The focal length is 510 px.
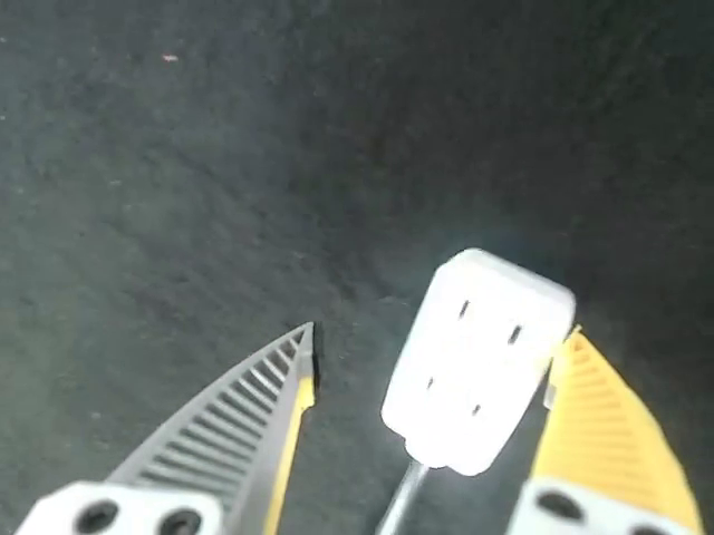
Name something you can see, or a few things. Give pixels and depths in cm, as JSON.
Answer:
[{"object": "white plastic outlet socket", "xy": [480, 357], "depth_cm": 11.9}]

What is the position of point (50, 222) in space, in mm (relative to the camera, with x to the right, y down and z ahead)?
(-89, -12, 155)

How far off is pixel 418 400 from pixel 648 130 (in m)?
0.082

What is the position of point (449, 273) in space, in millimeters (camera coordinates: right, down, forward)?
(24, 3, 118)

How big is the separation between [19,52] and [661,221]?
0.176m

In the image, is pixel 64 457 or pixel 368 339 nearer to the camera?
pixel 368 339

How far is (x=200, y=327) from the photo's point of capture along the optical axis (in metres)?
0.152

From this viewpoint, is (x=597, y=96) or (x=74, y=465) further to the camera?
(x=74, y=465)

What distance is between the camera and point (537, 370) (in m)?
0.115

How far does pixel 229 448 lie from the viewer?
8.7 cm

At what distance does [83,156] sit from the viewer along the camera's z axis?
14.8cm

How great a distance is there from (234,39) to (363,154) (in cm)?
4.4

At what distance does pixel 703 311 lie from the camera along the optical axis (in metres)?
0.122

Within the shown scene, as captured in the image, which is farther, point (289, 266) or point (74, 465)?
point (74, 465)

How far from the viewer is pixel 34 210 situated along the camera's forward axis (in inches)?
6.11

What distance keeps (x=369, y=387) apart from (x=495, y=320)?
0.046 meters

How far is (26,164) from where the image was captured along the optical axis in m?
0.152

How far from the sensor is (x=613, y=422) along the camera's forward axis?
3.56 inches
